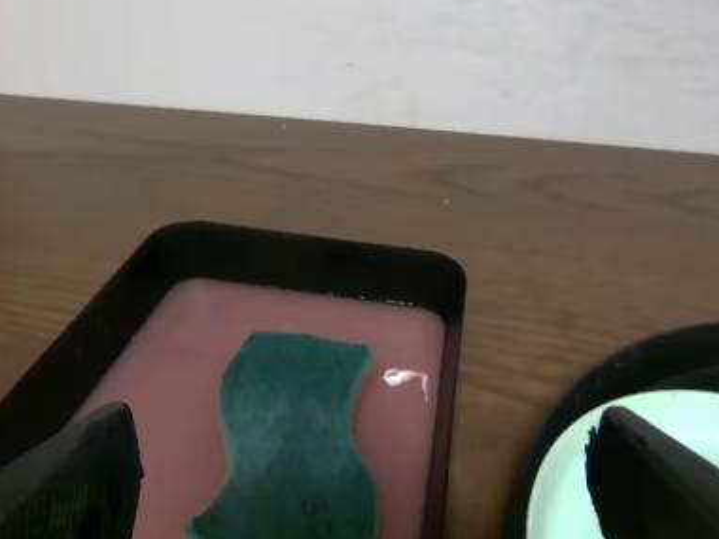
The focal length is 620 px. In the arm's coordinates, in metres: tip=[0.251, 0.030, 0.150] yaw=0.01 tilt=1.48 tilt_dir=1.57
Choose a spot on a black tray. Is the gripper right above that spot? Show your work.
Black tray: at (195, 248)
Spot straight below the gripper: below the picture
Error right in the picture ≈ -0.099 m
Error up in the picture ≈ 0.252 m
Picture right, in the arm's axes = (cos(yaw), sin(yaw)) = (cos(0.01), sin(0.01)) = (1.000, 0.010)
Picture up, in the arm's axes = (-sin(yaw), cos(yaw)) = (-0.010, 1.000)
Move = error right × picture right + error up × picture up = -0.099 × (1.000, 0.010) + 0.252 × (-0.010, 1.000) = (-0.102, 0.251) m
New position = tip + move = (0.251, 0.030) + (-0.102, 0.251) = (0.149, 0.281) m
Length of the move = √((-0.102)² + 0.251²) = 0.271 m
Lined up (within 0.02 m)? 0.271 ≥ 0.02, so no
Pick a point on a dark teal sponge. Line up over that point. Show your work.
Dark teal sponge: at (292, 511)
Spot straight below the gripper: below the picture
Error right in the picture ≈ -0.022 m
Error up in the picture ≈ 0.075 m
Picture right, in the arm's axes = (cos(yaw), sin(yaw)) = (cos(0.01), sin(0.01)) = (1.000, 0.010)
Picture up, in the arm's axes = (-sin(yaw), cos(yaw)) = (-0.010, 1.000)
Move = error right × picture right + error up × picture up = -0.022 × (1.000, 0.010) + 0.075 × (-0.010, 1.000) = (-0.023, 0.075) m
New position = tip + move = (0.251, 0.030) + (-0.023, 0.075) = (0.228, 0.105) m
Length of the move = √((-0.023)² + 0.075²) = 0.078 m
Lined up before moving (within 0.02 m)? 0.078 ≥ 0.02, so no
